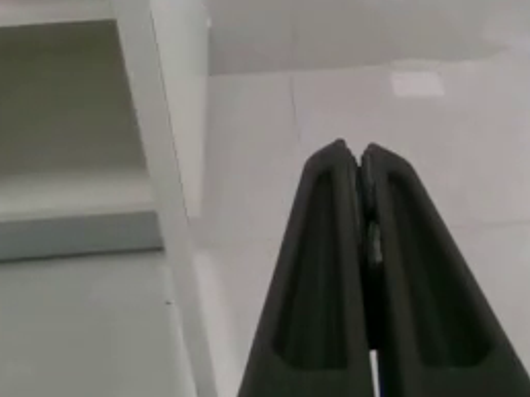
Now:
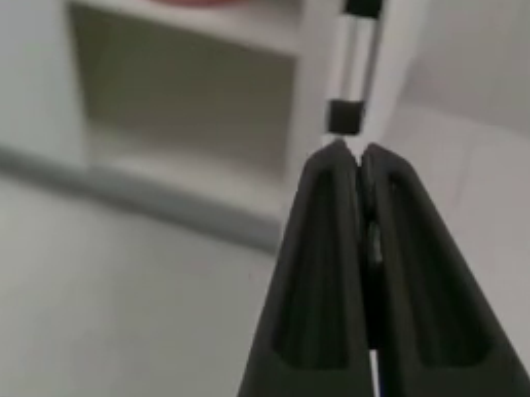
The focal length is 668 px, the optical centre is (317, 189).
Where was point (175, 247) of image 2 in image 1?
[30, 285]
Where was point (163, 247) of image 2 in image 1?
[16, 290]
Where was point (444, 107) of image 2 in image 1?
[254, 70]
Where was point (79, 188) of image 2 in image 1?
out of view
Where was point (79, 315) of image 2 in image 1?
out of view
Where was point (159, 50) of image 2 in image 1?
out of view
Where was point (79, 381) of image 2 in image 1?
out of view
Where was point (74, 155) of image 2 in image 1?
out of view
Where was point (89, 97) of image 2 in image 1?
out of view
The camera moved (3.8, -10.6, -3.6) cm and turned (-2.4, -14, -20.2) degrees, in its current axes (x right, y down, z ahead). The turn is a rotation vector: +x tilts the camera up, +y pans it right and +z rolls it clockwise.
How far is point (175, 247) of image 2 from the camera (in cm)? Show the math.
In image 1: (30, 285)
Lens distortion: small
Corrected for the turn = (30, 285) rotated by (2.4, 14, 20.2) degrees = (196, 181)
Parallax in y = 181 - 247 = -66 px
Pixels from centre = 181 - 189 = -8 px
Depth = (focal length * move down - pixels from centre * move ahead) / parallax = (668 * (-10.6) - (-8) * (-3.6)) / (-66) = (-7080.8 - 28.8) / (-66) = -7109.6 / (-66) = 107.7 cm
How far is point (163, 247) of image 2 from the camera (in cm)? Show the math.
In image 1: (16, 290)
Lens distortion: small
Corrected for the turn = (16, 290) rotated by (2.4, 14, 20.2) degrees = (184, 181)
Parallax in y = 181 - 247 = -66 px
Pixels from centre = 181 - 189 = -8 px
Depth = (focal length * move down - pixels from centre * move ahead) / parallax = (668 * (-10.6) - (-8) * (-3.6)) / (-66) = (-7080.8 - 28.8) / (-66) = -7109.6 / (-66) = 107.7 cm
